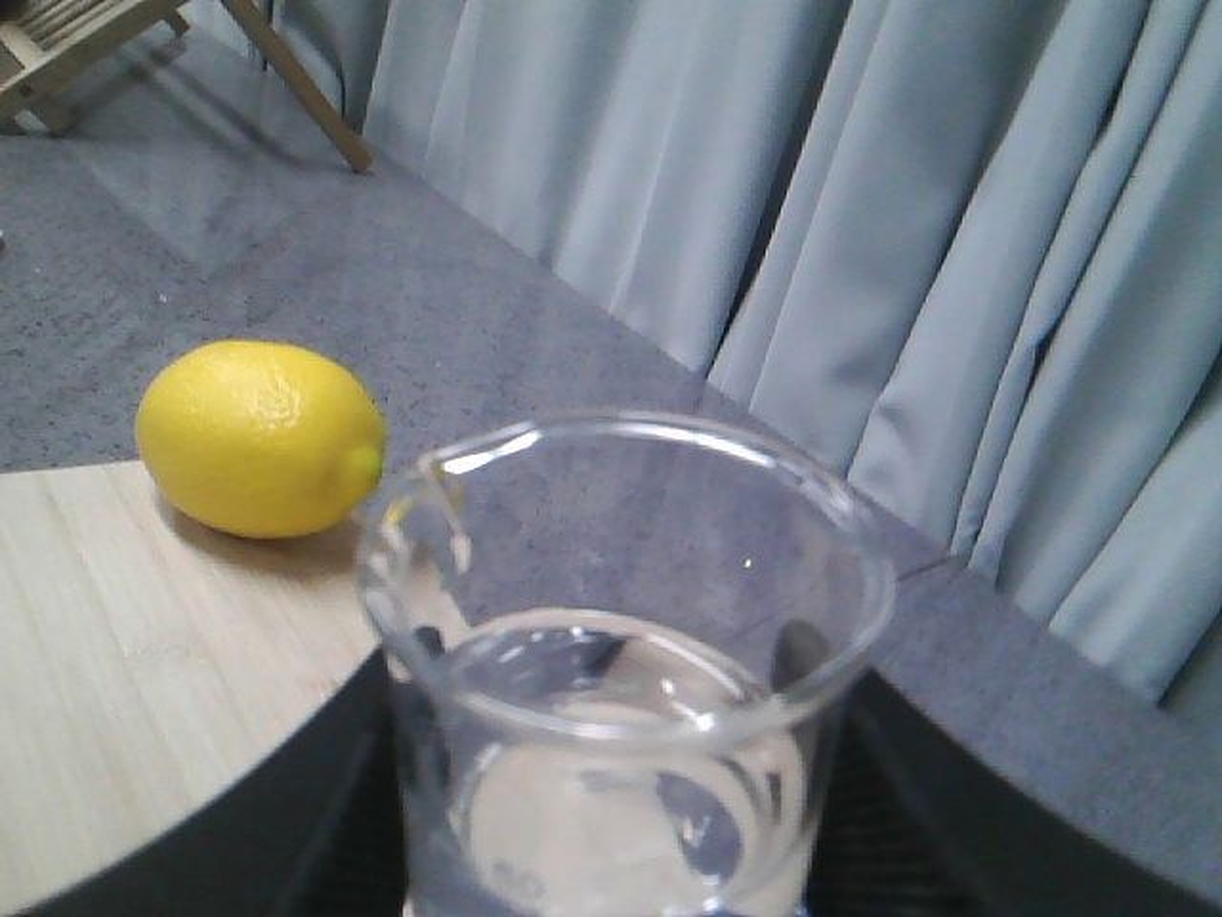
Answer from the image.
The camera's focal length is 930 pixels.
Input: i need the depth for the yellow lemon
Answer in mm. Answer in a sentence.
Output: I'd say 292 mm.
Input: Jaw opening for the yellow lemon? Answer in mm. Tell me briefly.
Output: 78 mm wide.
